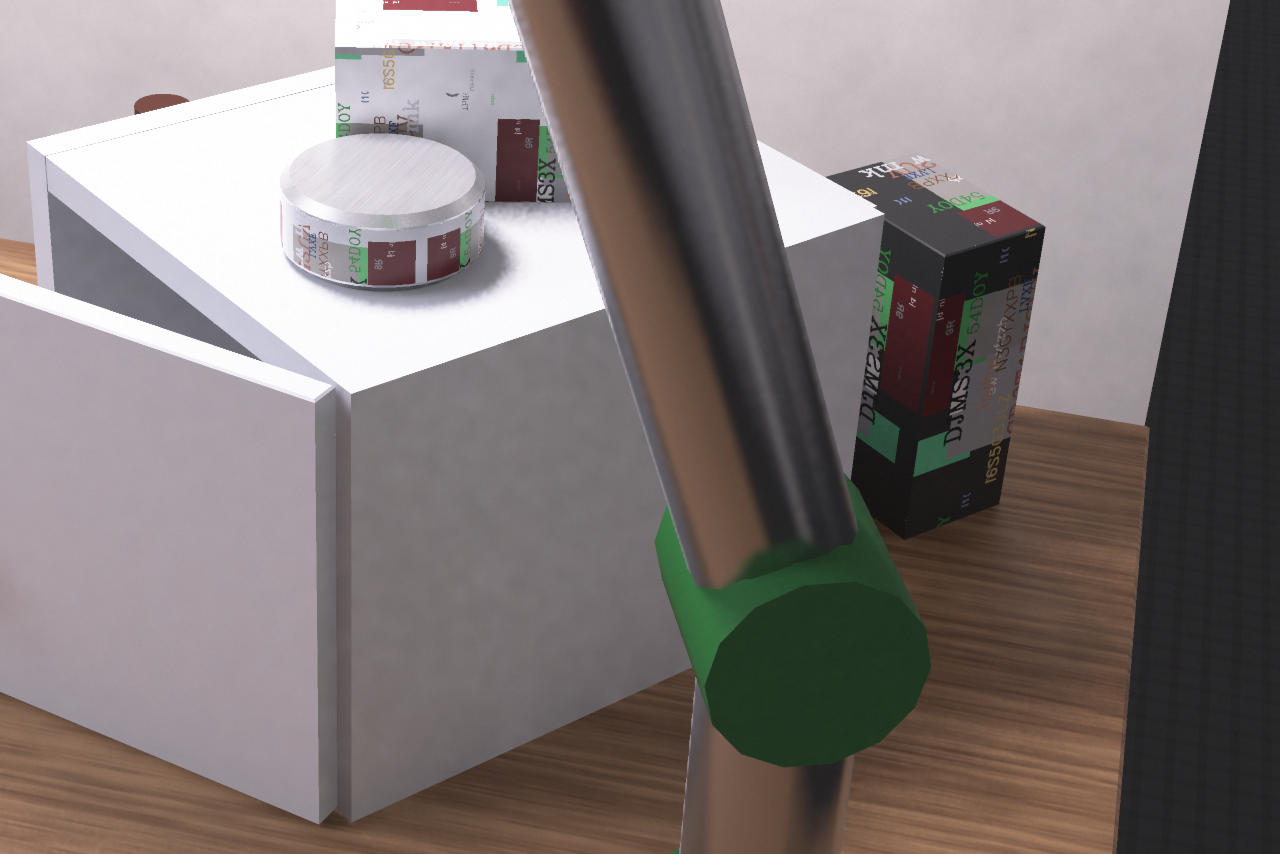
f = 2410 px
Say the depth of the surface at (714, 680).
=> 0.816 metres
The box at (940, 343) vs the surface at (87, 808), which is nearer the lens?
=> the surface at (87, 808)
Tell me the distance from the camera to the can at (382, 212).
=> 0.970 metres
